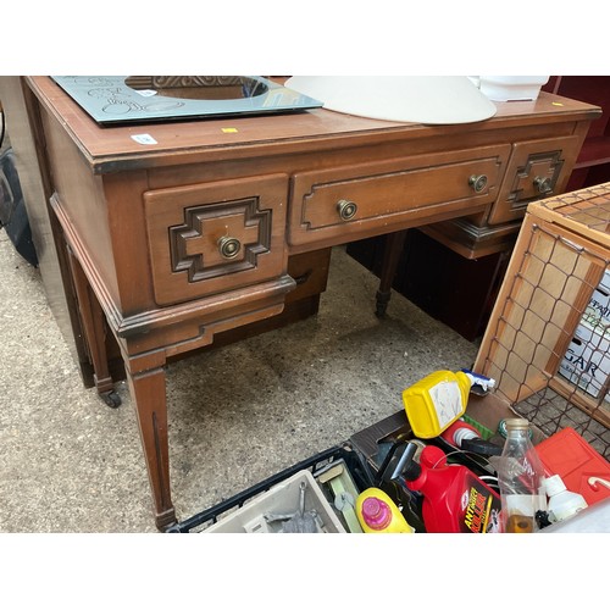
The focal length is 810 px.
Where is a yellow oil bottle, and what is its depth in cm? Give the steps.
Location: (437, 401)
Edges: (411, 426), (467, 373)
Size in pixels = sqrt((467 - 411)^2 + (426 - 373)^2) = 77 px
Actual size ≈ 18.1 cm
Distance from the camera = focal length * actual size / size in pixels = 810 * 18.1 / 77 = 190.4 cm
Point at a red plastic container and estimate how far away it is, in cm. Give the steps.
Location: (453, 495)
Edges: (414, 462), (495, 532)
Size in pixels = sqrt((495 - 414)^2 + (532 - 462)^2) = 107 px
Actual size ≈ 22.8 cm
Distance from the camera = focal length * actual size / size in pixels = 810 * 22.8 / 107 = 172.6 cm
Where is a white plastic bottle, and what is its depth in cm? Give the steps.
Location: (561, 499)
Edges: (549, 477), (571, 515)
Size in pixels = sqrt((571 - 549)^2 + (515 - 477)^2) = 44 px
Actual size ≈ 9.2 cm
Distance from the camera = focal length * actual size / size in pixels = 810 * 9.2 / 44 = 169.4 cm
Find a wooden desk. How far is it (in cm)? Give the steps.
Location: (259, 214)
Edges: (73, 267), (595, 116)
Size in pixels = sqrt((595 - 73)^2 + (267 - 116)^2) = 543 px
Actual size ≈ 104.6 cm
Distance from the camera = focal length * actual size / size in pixels = 810 * 104.6 / 543 = 156.0 cm
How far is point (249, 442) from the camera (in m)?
2.108
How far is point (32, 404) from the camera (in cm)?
215.9
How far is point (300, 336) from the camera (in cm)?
255.1
